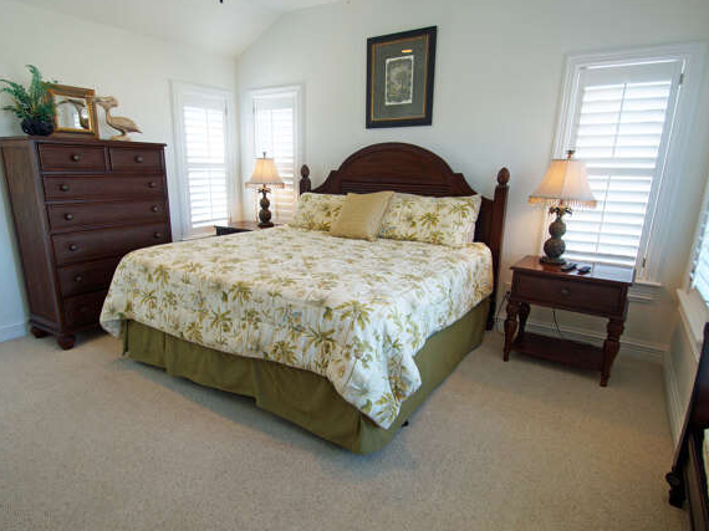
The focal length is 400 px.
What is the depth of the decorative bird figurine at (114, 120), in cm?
319.3
